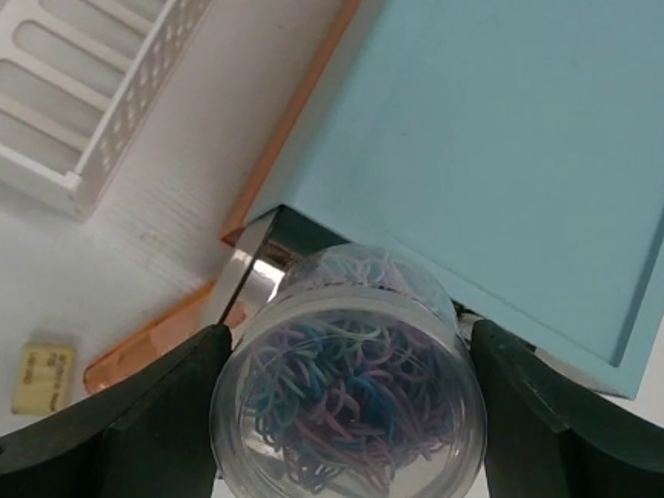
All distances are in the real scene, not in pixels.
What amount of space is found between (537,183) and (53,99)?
0.238 meters

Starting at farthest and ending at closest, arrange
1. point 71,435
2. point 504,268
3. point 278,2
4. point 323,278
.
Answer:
point 278,2, point 504,268, point 323,278, point 71,435

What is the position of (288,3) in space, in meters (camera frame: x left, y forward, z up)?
(0.025, 0.355, 0.142)

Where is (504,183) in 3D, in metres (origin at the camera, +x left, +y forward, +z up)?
(-0.065, 0.223, 0.024)

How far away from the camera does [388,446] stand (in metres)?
0.123

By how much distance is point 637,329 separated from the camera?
23.5cm

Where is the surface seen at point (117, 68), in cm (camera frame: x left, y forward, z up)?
(11.0, 32.0, 9.3)

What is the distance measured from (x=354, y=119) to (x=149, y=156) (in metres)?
0.159

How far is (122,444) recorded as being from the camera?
86 millimetres

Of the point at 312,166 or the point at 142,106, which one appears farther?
the point at 142,106

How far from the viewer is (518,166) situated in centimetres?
22.6

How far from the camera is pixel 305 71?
1.168ft

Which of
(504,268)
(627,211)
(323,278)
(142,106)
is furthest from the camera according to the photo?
(142,106)

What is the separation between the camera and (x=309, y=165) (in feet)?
0.650

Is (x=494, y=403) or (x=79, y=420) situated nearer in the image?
(x=79, y=420)

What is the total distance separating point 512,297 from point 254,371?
0.126m

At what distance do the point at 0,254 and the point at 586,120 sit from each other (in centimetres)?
27.4

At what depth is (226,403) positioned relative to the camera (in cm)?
12.5

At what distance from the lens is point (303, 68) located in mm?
356

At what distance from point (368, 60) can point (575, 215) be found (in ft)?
0.332

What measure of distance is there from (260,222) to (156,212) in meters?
0.119

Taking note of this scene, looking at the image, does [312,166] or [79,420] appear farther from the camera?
[312,166]

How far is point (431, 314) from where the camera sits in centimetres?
12.9
